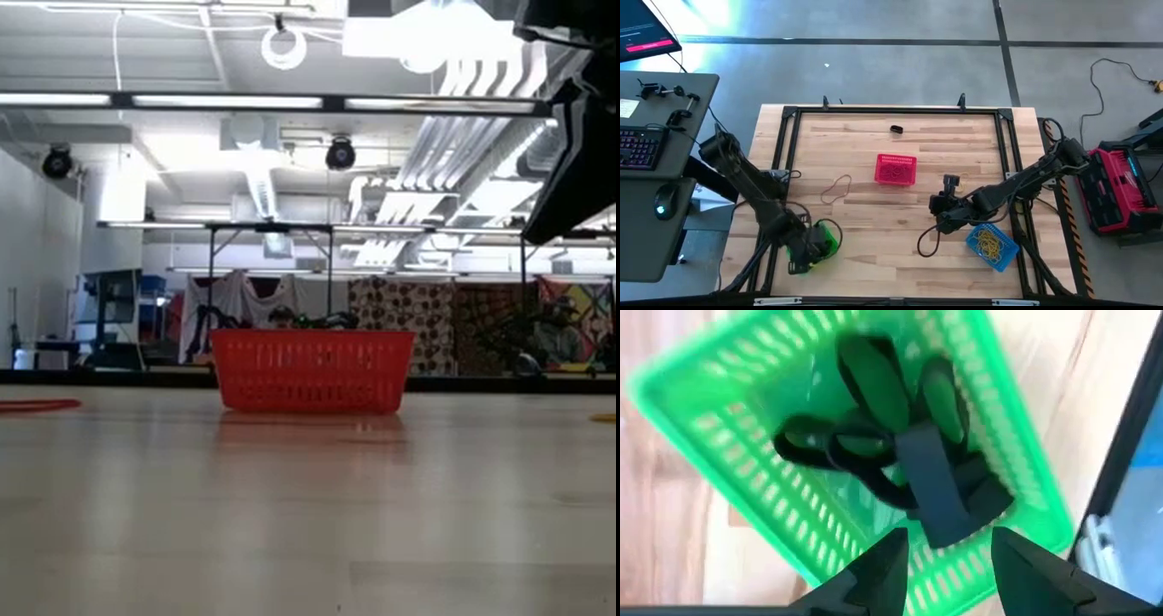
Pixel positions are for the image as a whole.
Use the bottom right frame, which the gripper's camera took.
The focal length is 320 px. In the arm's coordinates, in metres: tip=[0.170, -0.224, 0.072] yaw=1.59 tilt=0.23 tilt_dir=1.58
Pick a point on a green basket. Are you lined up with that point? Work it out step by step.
Green basket: pixel (735, 436)
Where the gripper would land: (922, 492)
Offset right in the picture ≈ -0.077 m
Offset up in the picture ≈ 0.030 m
Picture right, in the arm's axes = (cos(yaw), sin(yaw)) = (cos(1.59), sin(1.59)) = (-0.019, 1.000)
Picture up, in the arm's axes = (-sin(yaw), cos(yaw)) = (-1.000, -0.019)
Move = offset right × picture right + offset up × picture up = -0.077 × (-0.019, 1.000) + 0.030 × (-1.000, -0.019) = (-0.029, -0.078) m
New position = tip + move = (0.170, -0.224) + (-0.029, -0.078) = (0.141, -0.302) m
Length of the move = √((-0.029)² + (-0.078)²) = 0.083 m
Lined up (within 0.02 m)? 0.083 ≥ 0.02, so no
